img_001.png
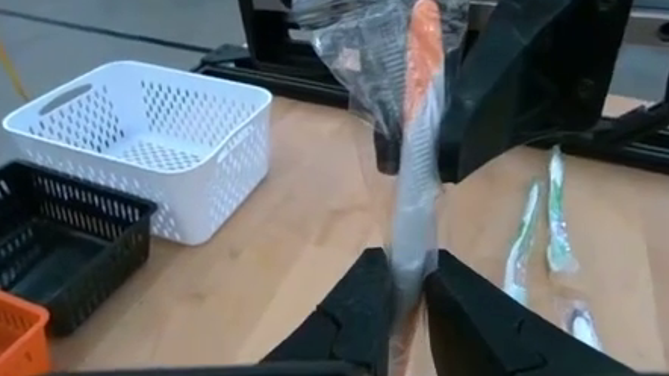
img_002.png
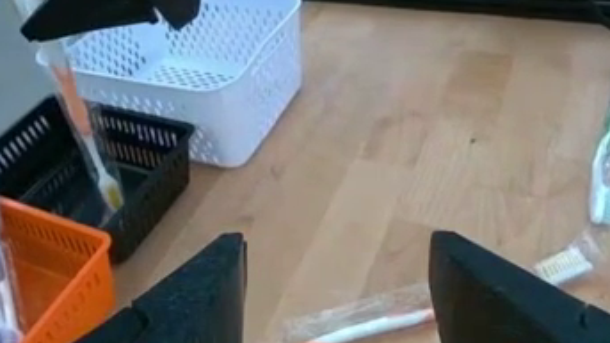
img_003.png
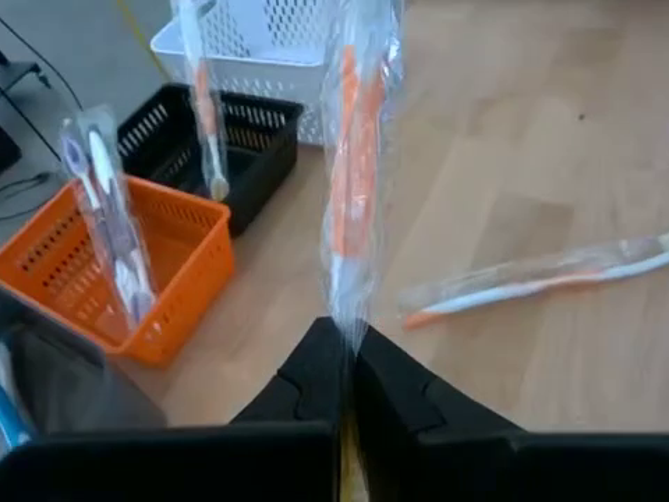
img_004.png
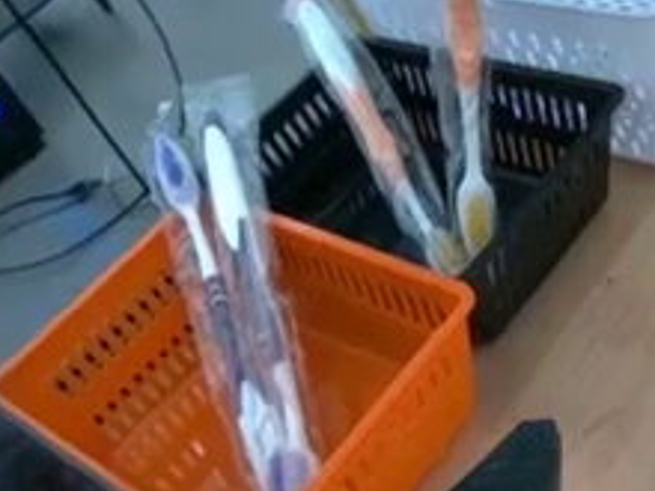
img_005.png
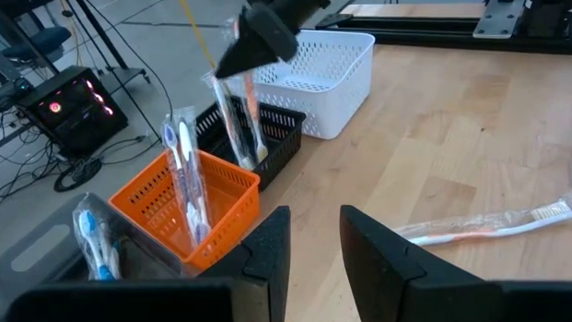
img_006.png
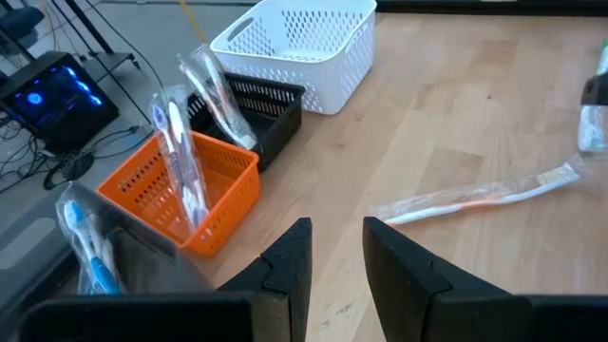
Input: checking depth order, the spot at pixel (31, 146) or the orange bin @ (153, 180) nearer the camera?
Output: The orange bin @ (153, 180)
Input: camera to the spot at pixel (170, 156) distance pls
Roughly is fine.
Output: 333 mm
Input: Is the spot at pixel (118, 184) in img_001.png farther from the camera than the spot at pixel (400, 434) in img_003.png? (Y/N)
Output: Y
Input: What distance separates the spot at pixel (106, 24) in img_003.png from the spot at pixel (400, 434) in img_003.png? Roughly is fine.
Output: 3480 mm
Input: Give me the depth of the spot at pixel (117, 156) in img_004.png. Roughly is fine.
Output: 2393 mm
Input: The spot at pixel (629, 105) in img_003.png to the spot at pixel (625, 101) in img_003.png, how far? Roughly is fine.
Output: 6 mm
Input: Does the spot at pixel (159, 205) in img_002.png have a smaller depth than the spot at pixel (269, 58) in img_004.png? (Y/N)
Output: Y
